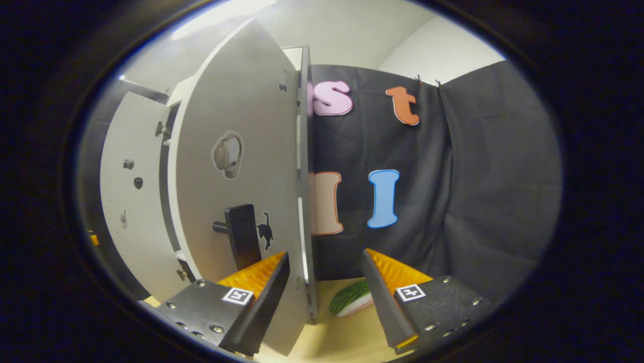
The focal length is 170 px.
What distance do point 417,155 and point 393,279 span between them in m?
0.788

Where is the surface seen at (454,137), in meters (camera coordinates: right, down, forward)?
(0.755, -0.309, 0.660)

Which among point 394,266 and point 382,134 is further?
point 382,134

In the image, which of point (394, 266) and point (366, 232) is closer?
point (394, 266)

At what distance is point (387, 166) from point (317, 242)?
0.524 meters

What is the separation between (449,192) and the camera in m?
0.700

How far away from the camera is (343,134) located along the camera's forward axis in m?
0.681

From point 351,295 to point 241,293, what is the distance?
660 mm

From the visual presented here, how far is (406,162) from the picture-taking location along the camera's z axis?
70.1 cm

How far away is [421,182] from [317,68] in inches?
34.40

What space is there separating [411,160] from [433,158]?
0.144m

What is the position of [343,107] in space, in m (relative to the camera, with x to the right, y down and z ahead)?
(0.098, -0.408, 0.663)

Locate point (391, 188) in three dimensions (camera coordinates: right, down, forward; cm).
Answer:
(32.5, 1.8, 70.9)

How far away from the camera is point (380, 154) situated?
2.278 ft

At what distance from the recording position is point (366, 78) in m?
0.668

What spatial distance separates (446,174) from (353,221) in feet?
1.960

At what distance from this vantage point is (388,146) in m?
0.693

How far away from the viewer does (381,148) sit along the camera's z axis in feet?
2.272

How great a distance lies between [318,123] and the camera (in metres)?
0.670

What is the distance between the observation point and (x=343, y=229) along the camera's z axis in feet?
2.360

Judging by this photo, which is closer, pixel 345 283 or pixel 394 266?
pixel 394 266
